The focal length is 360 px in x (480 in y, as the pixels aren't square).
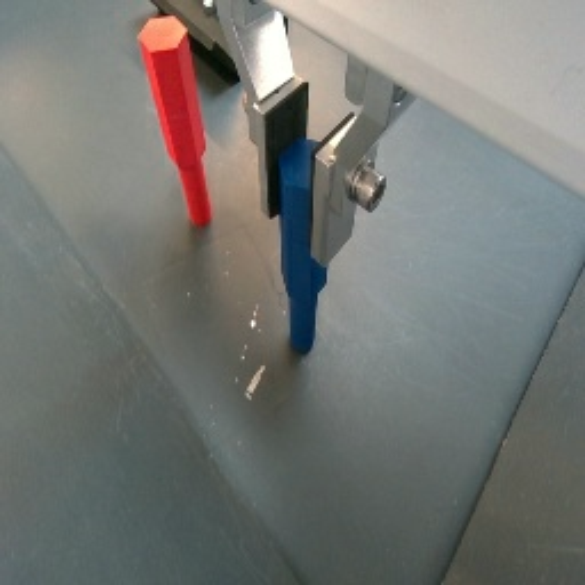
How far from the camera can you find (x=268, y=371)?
20.8 centimetres

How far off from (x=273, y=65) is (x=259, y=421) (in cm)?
13.5

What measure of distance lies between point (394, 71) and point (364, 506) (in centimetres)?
16.0

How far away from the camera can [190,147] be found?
0.198 meters

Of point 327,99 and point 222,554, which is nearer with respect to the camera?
point 222,554

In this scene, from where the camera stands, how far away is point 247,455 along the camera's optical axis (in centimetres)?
19.0

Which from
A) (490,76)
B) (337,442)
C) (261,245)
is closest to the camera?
(490,76)

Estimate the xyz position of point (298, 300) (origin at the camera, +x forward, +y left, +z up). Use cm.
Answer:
(18.6, -0.6, -0.3)

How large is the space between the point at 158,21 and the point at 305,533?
0.200 meters

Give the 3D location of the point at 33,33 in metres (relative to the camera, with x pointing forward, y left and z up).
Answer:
(0.329, 0.235, 0.181)

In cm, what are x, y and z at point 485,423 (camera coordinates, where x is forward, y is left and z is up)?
(19.9, -11.2, -5.6)

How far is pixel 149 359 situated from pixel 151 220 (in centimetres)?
8.0

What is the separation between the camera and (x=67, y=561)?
119 mm

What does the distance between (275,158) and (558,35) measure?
0.099m

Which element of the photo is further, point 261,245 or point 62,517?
point 261,245

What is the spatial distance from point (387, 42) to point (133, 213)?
0.221 m

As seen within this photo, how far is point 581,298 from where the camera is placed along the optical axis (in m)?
0.216

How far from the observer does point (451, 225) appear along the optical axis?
0.829ft

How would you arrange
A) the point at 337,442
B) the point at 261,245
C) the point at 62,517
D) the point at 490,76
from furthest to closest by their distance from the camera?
the point at 261,245 > the point at 337,442 > the point at 62,517 > the point at 490,76

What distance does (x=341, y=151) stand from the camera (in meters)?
0.114

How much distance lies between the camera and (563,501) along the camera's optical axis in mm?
154

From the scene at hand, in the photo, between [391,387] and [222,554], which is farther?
[391,387]

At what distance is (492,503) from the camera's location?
0.559 feet
